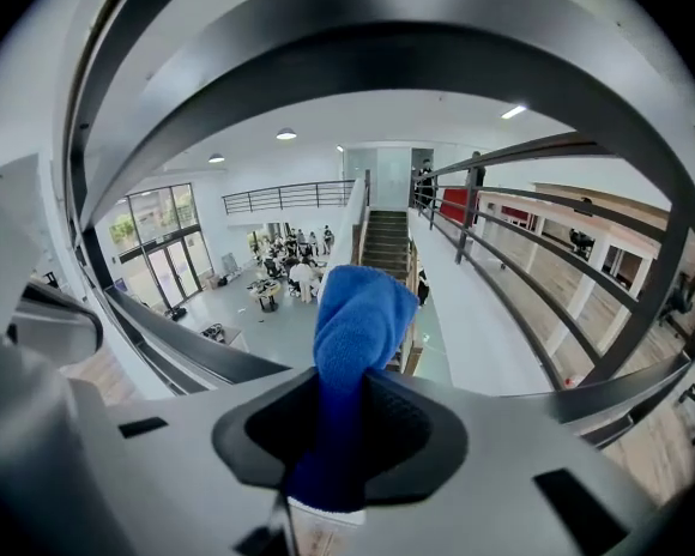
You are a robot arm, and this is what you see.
Is the spot at pixel <348, 171> nearer to the camera than the spot at pixel <493, 336>, or the other way round?
[A] the spot at pixel <493, 336> [B] the spot at pixel <348, 171>
[A] the spot at pixel <493, 336>
Which is nearer to us in this shot, the spot at pixel <192, 263> or the spot at pixel <452, 194>?
[A] the spot at pixel <452, 194> [B] the spot at pixel <192, 263>
[A] the spot at pixel <452, 194>
Range to the spot at pixel <236, 310>?
[A] 348 centimeters [B] 221 centimeters [C] 548 centimeters [D] 863 centimeters
[C] 548 centimeters
Identify whichever of the spot at pixel <197, 176> and the spot at pixel <209, 237> lies farther from the camera.
[A] the spot at pixel <197, 176> [B] the spot at pixel <209, 237>
[B] the spot at pixel <209, 237>
Distance of the spot at pixel <348, 171> relative to the spot at pixel <197, 176>?
[A] 615 centimeters [B] 1336 centimeters [C] 283 centimeters
[A] 615 centimeters
How far do you reckon the spot at pixel <209, 237> is from the spot at pixel <236, 310>?
[A] 373 centimeters [B] 573 centimeters [C] 1355 centimeters [D] 881 centimeters
[A] 373 centimeters
